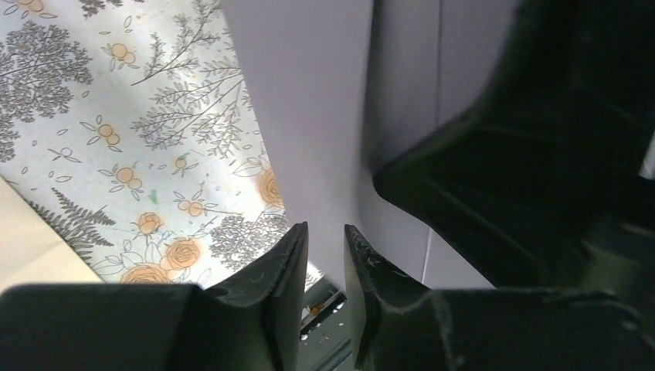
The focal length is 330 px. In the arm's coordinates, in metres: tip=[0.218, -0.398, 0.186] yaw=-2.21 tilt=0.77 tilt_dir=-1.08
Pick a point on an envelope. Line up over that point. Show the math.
Envelope: at (39, 260)
Where the gripper would land: (254, 175)
Offset right in the image ≈ -0.162 m
Offset up in the image ≈ -0.054 m
Image right, in the arm's axes = (cos(yaw), sin(yaw)) = (cos(-2.21), sin(-2.21)) = (-0.597, -0.803)
Image up, in the arm's axes = (-sin(yaw), cos(yaw)) = (0.803, -0.597)
Move = offset right × image right + offset up × image up = -0.162 × (-0.597, -0.803) + (-0.054) × (0.803, -0.597) = (0.053, 0.162) m
New position = tip + move = (0.218, -0.398) + (0.053, 0.162) = (0.271, -0.236) m
Length of the move = √(0.053² + 0.162²) = 0.170 m
Lined up to begin with (within 0.02 m)? 0.170 ≥ 0.02, so no
